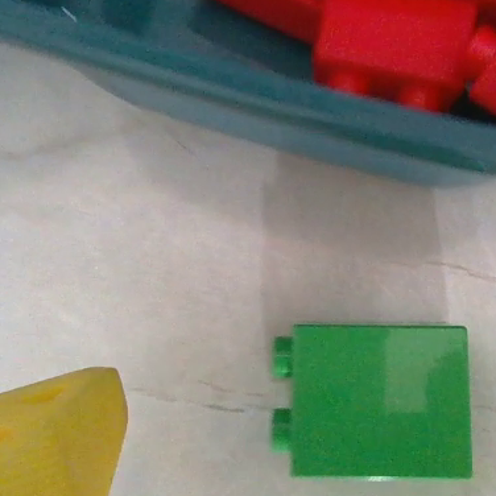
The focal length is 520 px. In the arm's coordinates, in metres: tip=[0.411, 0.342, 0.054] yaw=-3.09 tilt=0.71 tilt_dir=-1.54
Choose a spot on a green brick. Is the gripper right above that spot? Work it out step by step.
Green brick: pixel (381, 408)
Going straight down, the gripper lands at: (324, 383)
Gap right in the picture ~ 0.012 m
Gap up in the picture ~ -0.005 m
Picture right, in the arm's axes = (cos(yaw), sin(yaw)) = (cos(-3.09), sin(-3.09)) = (-0.999, -0.052)
Picture up, in the arm's axes = (-sin(yaw), cos(yaw)) = (0.052, -0.999)
Move = gap right * picture right + gap up * picture up = 0.012 * (-0.999, -0.052) + (-0.005) * (0.052, -0.999) = (-0.012, 0.004) m
Goal = tip + move = (0.411, 0.342) + (-0.012, 0.004) = (0.399, 0.346) m
Length of the move = sqrt((-0.012)**2 + 0.004**2) = 0.013 m
Lined up (within 0.02 m)? 0.013 < 0.02, so yes
